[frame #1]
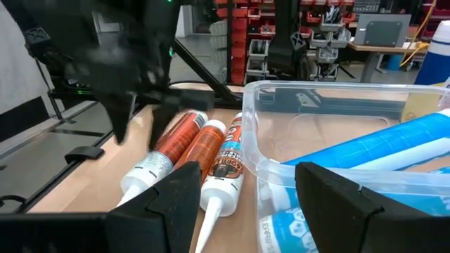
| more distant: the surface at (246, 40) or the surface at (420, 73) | The surface at (246, 40) |
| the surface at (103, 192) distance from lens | 32.1 cm |
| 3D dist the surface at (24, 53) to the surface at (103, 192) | 247.0 cm |
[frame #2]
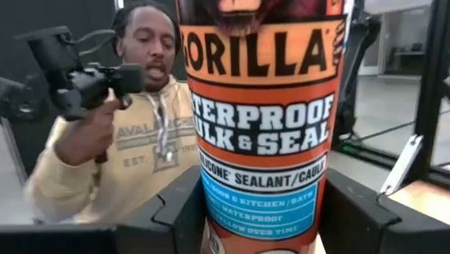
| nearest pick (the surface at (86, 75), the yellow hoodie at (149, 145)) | The surface at (86, 75) |
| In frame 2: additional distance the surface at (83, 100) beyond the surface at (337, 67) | 28.8 cm |
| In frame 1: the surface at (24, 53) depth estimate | 201.3 cm |
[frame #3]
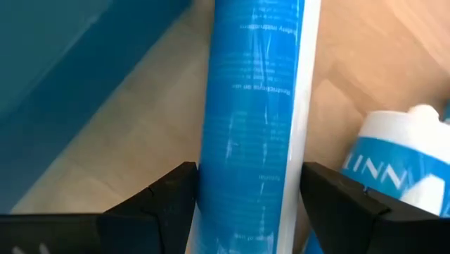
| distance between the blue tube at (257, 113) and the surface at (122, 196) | 9.1 cm |
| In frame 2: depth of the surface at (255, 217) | 7.6 cm |
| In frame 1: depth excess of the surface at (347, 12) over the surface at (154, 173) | 149.4 cm |
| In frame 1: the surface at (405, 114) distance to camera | 29.6 cm |
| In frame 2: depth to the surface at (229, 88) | 6.2 cm |
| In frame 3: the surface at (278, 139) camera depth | 8.8 cm |
